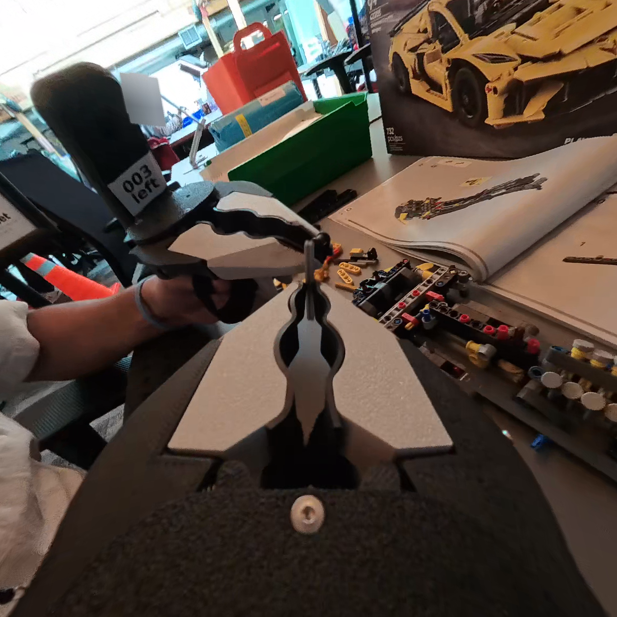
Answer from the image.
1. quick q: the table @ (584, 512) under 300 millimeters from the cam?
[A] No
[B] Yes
B
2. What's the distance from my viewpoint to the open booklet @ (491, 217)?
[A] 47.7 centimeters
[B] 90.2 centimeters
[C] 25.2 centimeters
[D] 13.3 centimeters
C
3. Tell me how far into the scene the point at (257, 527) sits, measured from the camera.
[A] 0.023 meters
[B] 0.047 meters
B
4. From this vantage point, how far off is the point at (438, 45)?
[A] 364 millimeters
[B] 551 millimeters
A
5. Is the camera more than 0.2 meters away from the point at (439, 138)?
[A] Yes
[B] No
A
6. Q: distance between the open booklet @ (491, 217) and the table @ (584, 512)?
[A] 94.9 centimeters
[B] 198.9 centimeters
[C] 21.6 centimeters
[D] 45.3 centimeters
C
